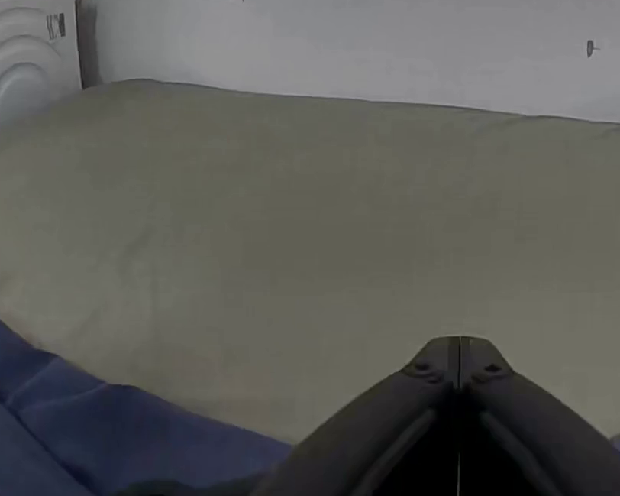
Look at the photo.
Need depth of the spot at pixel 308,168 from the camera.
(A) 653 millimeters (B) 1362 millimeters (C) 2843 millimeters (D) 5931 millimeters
A
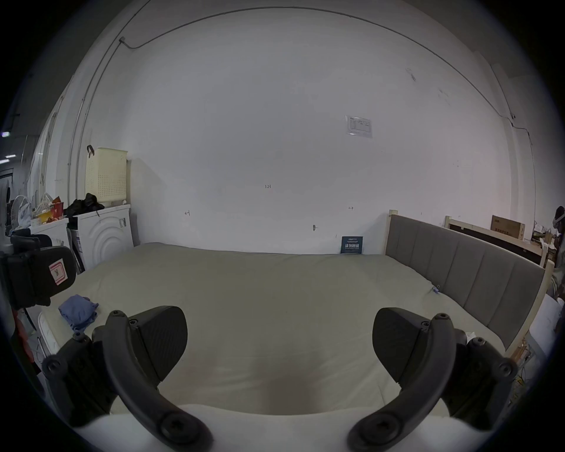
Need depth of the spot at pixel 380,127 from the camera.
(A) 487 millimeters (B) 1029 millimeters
B
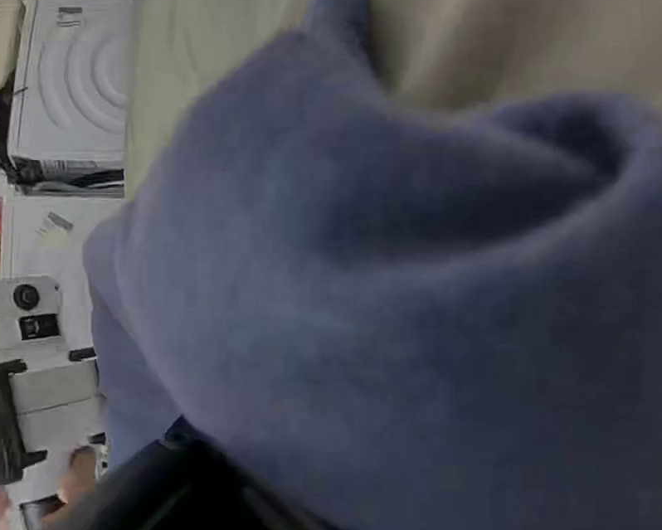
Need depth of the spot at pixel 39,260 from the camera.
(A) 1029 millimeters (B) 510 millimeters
A
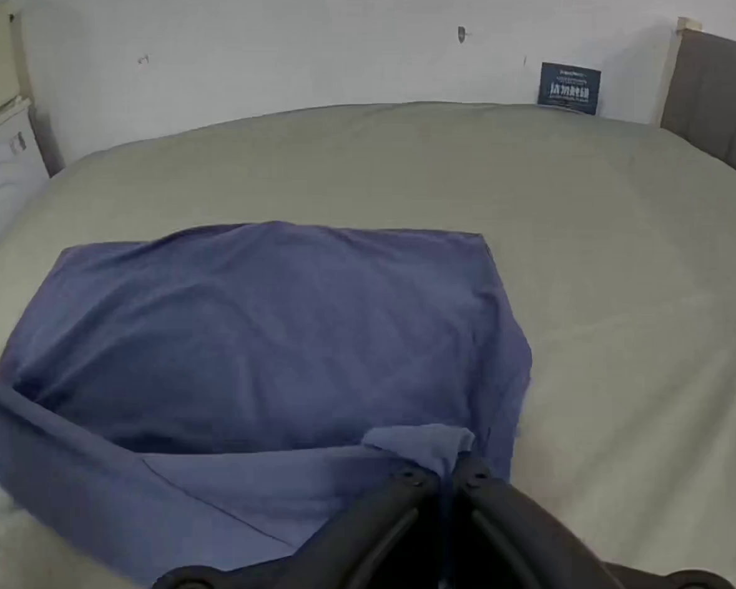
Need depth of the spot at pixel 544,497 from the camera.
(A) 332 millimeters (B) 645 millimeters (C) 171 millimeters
C
